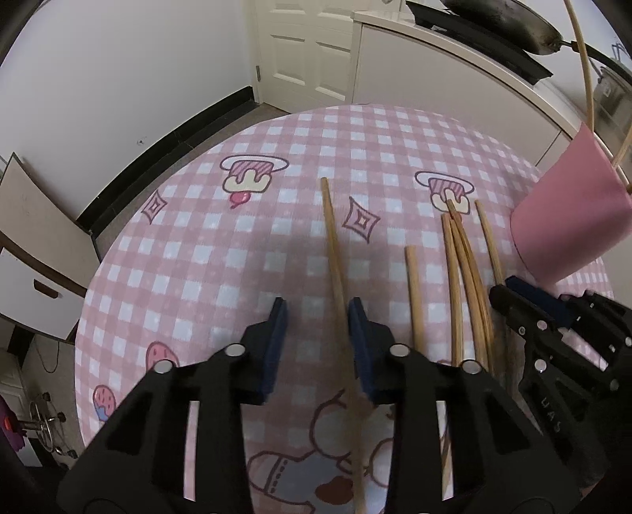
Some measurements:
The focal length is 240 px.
So which is further, point (327, 199) or point (116, 162)? Reply in plain English.
Answer: For point (327, 199) versus point (116, 162), the deeper object is point (116, 162).
So which is further, point (190, 101) or point (469, 427)? Reply in plain English.
Answer: For point (190, 101) versus point (469, 427), the deeper object is point (190, 101).
So which is further, point (115, 315) or point (325, 95)? Reply in plain English.
Answer: For point (115, 315) versus point (325, 95), the deeper object is point (325, 95).
Find the depth of point (251, 295). In cm, please. Reply in plain English.
Answer: The camera depth at point (251, 295) is 12.9 cm.
